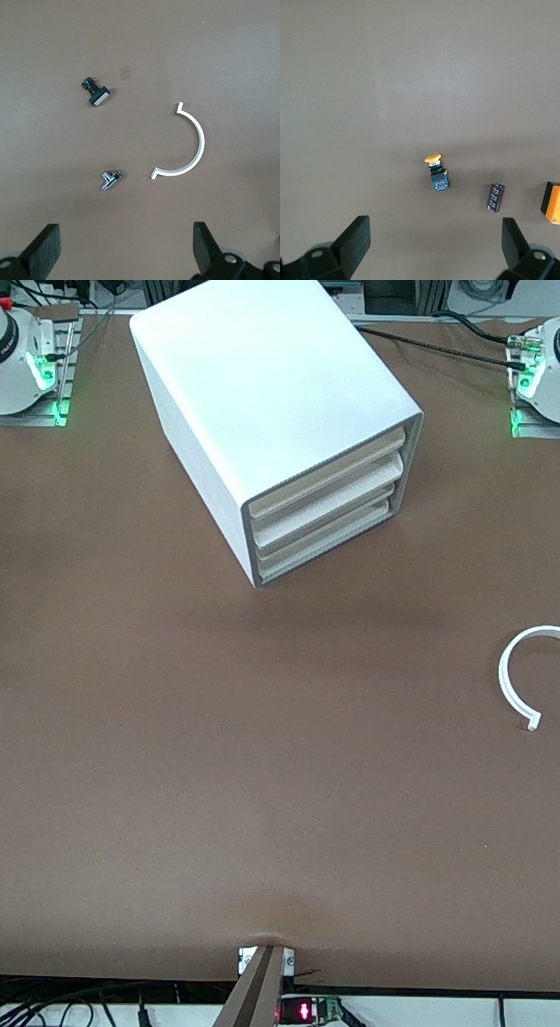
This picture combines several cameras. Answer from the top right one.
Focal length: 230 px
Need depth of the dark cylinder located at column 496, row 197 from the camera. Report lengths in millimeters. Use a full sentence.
The dark cylinder located at column 496, row 197 has a depth from the camera of 518 millimetres.
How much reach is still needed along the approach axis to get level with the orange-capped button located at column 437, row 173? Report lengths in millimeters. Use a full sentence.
The forward offset of the orange-capped button located at column 437, row 173 from the gripper's fingertips along the tool axis is 343 millimetres.
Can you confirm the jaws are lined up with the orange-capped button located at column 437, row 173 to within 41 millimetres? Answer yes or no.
no
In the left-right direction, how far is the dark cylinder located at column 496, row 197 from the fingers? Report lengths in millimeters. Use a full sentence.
I need to move sideways to line up with the dark cylinder located at column 496, row 197, and the move is 113 millimetres right.
